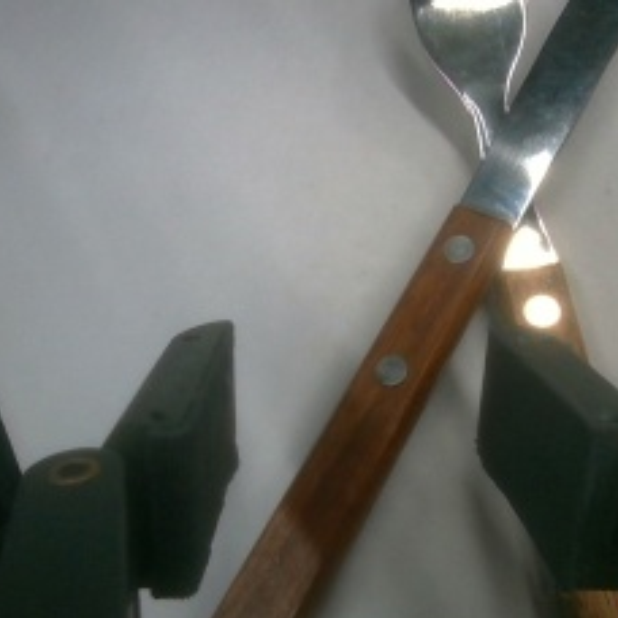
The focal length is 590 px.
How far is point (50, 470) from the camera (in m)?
0.064
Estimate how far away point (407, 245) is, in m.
0.132
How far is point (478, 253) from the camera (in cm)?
11.3
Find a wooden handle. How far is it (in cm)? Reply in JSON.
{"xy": [329, 500], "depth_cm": 10.6}
